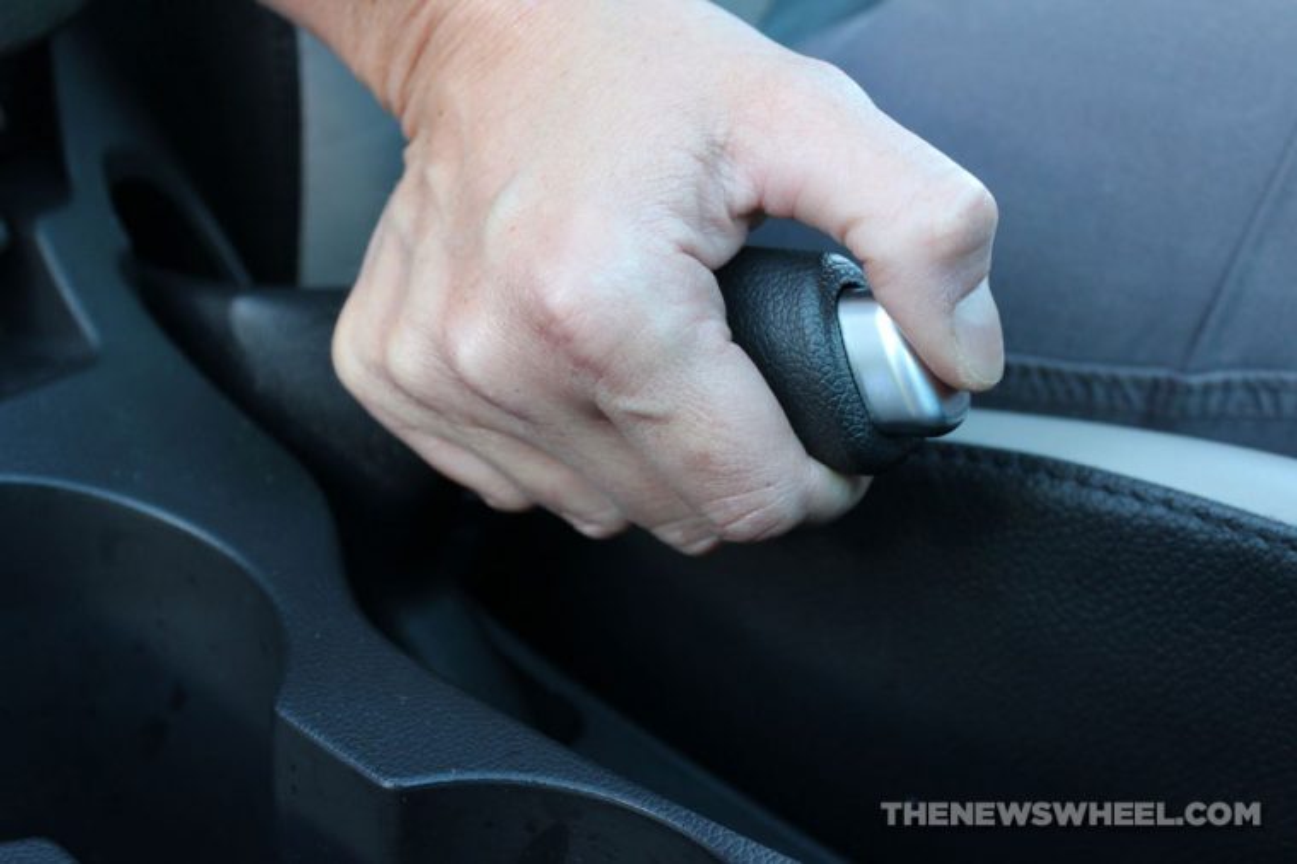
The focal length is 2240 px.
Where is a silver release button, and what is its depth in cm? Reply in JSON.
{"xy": [895, 373], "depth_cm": 39.0}
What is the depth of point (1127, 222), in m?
0.44
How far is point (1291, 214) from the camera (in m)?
0.43
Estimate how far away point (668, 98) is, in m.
0.40
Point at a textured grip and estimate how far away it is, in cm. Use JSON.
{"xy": [808, 352], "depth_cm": 39.4}
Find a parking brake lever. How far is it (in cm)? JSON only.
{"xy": [761, 303], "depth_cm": 39.9}
